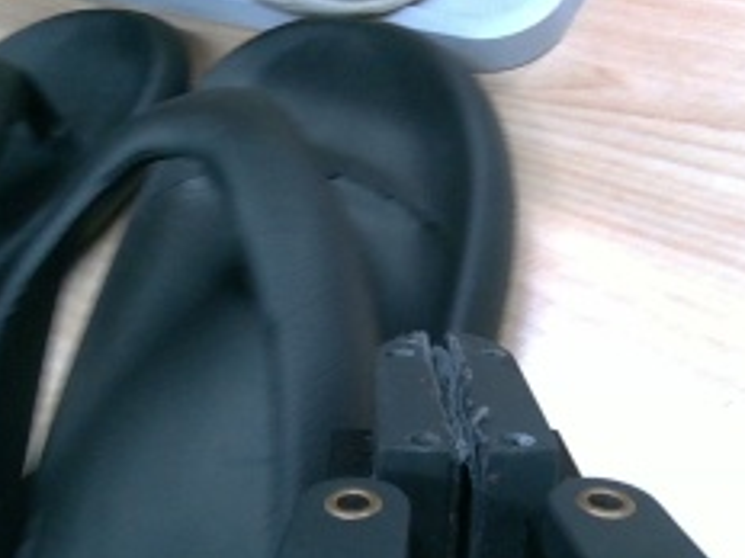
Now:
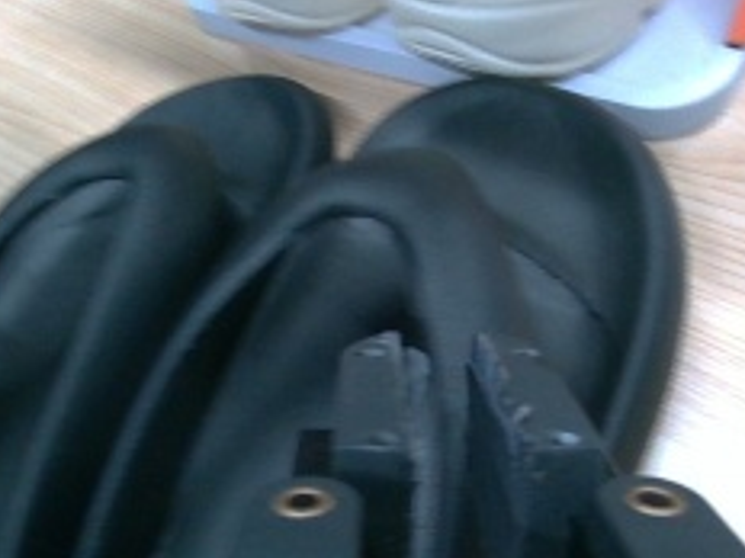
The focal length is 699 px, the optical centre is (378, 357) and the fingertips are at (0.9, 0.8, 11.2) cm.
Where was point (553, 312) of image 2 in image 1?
[387, 231]
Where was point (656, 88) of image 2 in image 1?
[489, 18]
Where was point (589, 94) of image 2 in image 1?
[419, 27]
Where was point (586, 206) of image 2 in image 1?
[414, 135]
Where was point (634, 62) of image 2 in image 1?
out of view
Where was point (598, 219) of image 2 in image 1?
[427, 146]
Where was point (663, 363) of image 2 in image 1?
[497, 286]
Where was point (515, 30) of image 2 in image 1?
out of view
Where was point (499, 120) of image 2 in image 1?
[325, 60]
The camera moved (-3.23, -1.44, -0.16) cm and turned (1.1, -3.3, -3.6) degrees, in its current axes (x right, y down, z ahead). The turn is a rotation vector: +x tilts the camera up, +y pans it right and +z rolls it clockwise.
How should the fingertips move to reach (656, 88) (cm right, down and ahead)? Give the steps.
Match in image 1: (489, 18)
Lens distortion: small
With the camera's turn undone = (489, 18) rotated by (-1.1, 3.3, 3.6) degrees = (550, 39)
Shift in x = 550 - 656 = -106 px
Pixels from centre = 550 - 378 = 172 px
Depth = (focal length * move right - pixels from centre * move ahead) / shift = (699 * (-3.23) - 172 * (-0.16)) / (-106) = (-2257.77 - (-27.52)) / (-106) = -2230.25 / (-106) = 21.0 cm
Right of the camera = (x - centre x) * depth / focal length = (656 - 378) * 21.0 / 699 = 8.4 cm
Down from the camera = (y - centre y) * depth / focal length = (88 - 357) * 21.0 / 699 = -8.1 cm
From the fingertips = (right, down, depth) - fingertips = (8.4, -8.1, 21.0) - (0.9, 0.8, 11.2) = (7.5, -8.9, 9.8) cm
If I closed now, would that point be between the fingertips? no
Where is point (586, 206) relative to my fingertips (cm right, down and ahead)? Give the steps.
Match in image 1: (414, 135)
Lens distortion: small
With the camera's turn undone = (414, 135) rotated by (-1.1, 3.3, 3.6) degrees = (468, 153)
Shift in x = 468 - 586 = -118 px
Pixels from centre = 468 - 378 = 90 px
Depth = (focal length * move right - pixels from centre * move ahead) / shift = (699 * (-3.23) - 90 * (-0.16)) / (-118) = (-2257.77 - (-14.4)) / (-118) = -2243.37 / (-118) = 19.0 cm
Right of the camera = (x - centre x) * depth / focal length = (586 - 378) * 19.0 / 699 = 5.7 cm
Down from the camera = (y - centre y) * depth / focal length = (206 - 357) * 19.0 / 699 = -4.1 cm
From the fingertips = (right, down, depth) - fingertips = (5.7, -4.1, 19.0) - (0.9, 0.8, 11.2) = (4.8, -4.9, 7.8) cm
If I closed now, would that point be between the fingertips? no
